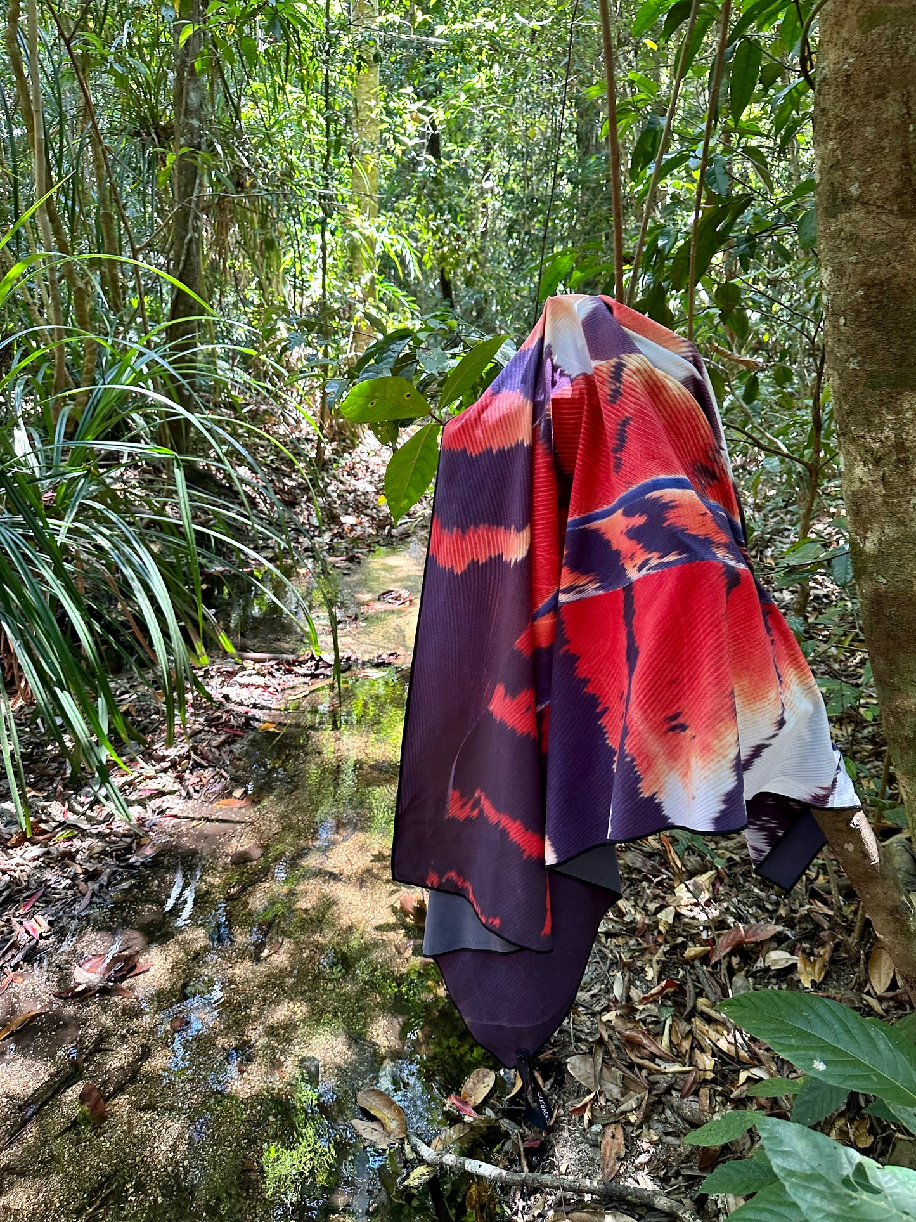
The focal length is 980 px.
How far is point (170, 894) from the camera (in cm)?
206.8
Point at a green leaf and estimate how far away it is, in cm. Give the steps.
Position in the image: (412, 469)
Opposite edges: (391, 515), (433, 420)
Size in the image = √((433 - 391)² + (515 - 420)²) = 104 px
Real size ≈ 14.6 cm
Distance from the camera = focal length · real size / size in the image = 980 · 14.6 / 104 = 137.6 cm
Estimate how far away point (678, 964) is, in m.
1.91
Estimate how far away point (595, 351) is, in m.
1.19
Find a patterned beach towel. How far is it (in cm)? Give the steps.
Position in the image: (587, 663)
Opposite edges: (532, 1047), (624, 308)
Size in the image = √((624 - 532)² + (1047 - 308)²) = 745 px
Real size ≈ 88.1 cm
Distance from the camera = focal length · real size / size in the image = 980 · 88.1 / 745 = 115.9 cm
